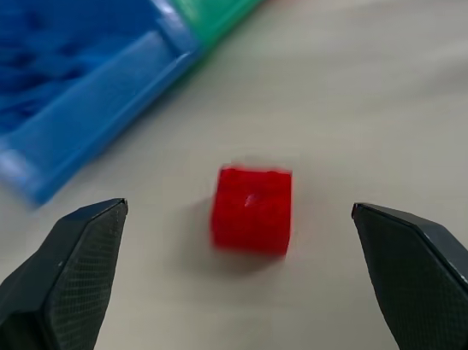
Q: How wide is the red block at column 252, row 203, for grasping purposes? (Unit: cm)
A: approx. 3.2 centimeters
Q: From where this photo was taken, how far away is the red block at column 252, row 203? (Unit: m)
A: approx. 0.138 meters
